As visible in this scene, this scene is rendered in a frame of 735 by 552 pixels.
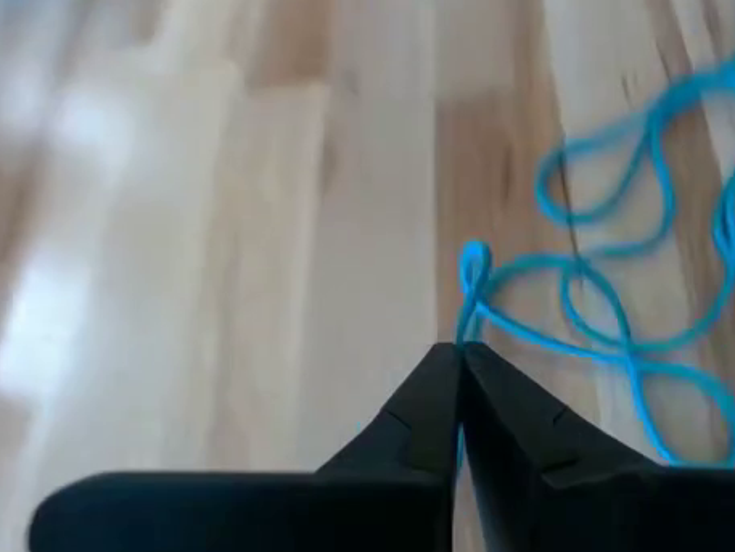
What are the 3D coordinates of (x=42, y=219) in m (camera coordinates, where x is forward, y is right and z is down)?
(0.229, -0.135, -0.023)

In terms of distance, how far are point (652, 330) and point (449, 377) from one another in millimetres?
80

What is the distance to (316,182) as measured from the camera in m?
0.192

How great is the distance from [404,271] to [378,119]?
64 mm

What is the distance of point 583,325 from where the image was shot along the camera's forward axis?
0.142 m

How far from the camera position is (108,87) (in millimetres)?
253

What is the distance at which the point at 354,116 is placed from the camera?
19.9cm

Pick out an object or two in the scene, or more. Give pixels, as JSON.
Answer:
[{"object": "blue band", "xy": [472, 290]}]

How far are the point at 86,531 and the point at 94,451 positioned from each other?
0.159 metres

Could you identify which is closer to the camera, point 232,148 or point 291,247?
point 291,247

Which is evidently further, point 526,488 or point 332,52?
point 332,52

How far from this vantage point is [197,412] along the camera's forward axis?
0.170 meters

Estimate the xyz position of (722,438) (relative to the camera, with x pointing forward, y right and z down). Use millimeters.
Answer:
(120, 88, 40)

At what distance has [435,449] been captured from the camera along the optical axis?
2.45 inches

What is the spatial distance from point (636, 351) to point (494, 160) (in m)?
0.077

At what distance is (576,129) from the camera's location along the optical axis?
0.167 m

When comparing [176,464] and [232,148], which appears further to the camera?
[232,148]

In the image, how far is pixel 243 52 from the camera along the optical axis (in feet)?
0.769
